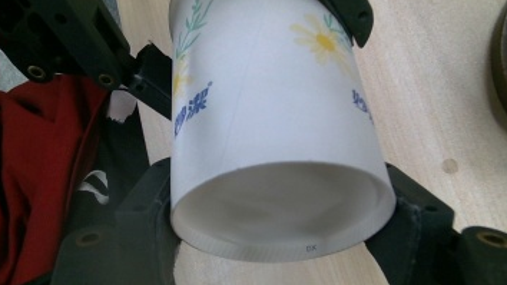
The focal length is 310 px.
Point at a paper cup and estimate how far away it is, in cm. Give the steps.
Location: (282, 194)
Endpoints: (174, 125), (372, 123)
Span in pixels = √((372 − 174)² + (125 − 123)²) = 198 px
Actual span ≈ 4.1 cm
Distance = focal length × actual span / span in pixels = 310 × 4.1 / 198 = 6.4 cm
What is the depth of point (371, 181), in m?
0.060
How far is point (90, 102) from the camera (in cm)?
29.7
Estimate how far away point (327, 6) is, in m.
0.074
